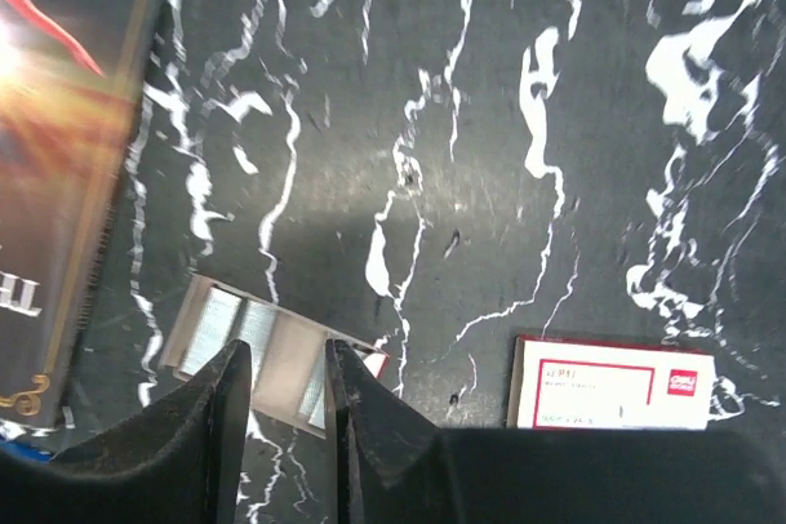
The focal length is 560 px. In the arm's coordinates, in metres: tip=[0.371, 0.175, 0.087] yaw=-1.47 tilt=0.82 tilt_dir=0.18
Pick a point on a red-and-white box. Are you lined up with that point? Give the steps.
Red-and-white box: at (587, 383)
Spot straight below the gripper: (304, 323)
Error right in the image ≈ 0.103 m
Error up in the image ≈ -0.022 m
Image right, in the arm's axes = (cos(yaw), sin(yaw)) = (cos(-1.47), sin(-1.47)) = (0.101, -0.995)
Image up, in the arm's axes = (-sin(yaw), cos(yaw)) = (0.995, 0.101)
Move = error right * image right + error up * image up = 0.103 * (0.101, -0.995) + (-0.022) * (0.995, 0.101) = (-0.011, -0.105) m
New position = tip + move = (0.371, 0.175) + (-0.011, -0.105) = (0.360, 0.070) m
Length of the move = sqrt((-0.011)^2 + (-0.105)^2) = 0.106 m
Lined up (within 0.02 m)? 0.106 >= 0.02, so no
